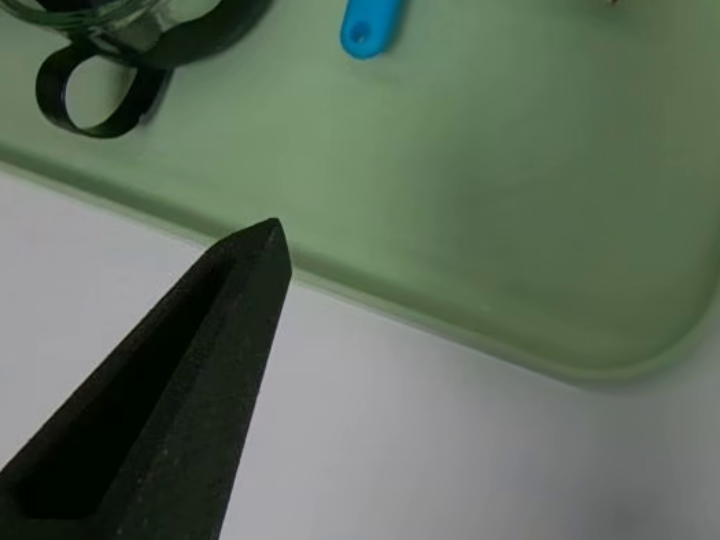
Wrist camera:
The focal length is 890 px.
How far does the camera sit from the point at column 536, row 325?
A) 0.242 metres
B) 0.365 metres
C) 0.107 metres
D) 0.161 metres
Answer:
A
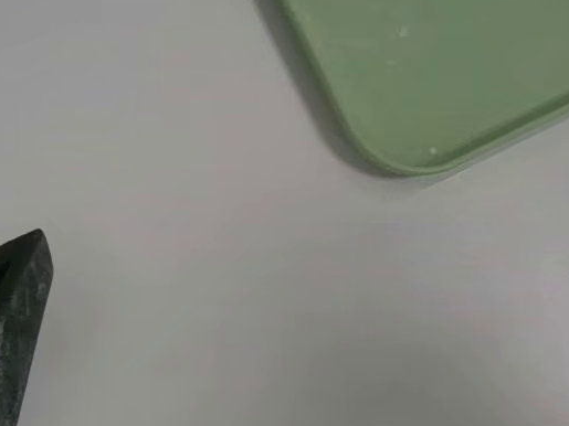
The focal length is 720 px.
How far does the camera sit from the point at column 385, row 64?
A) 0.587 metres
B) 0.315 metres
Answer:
B
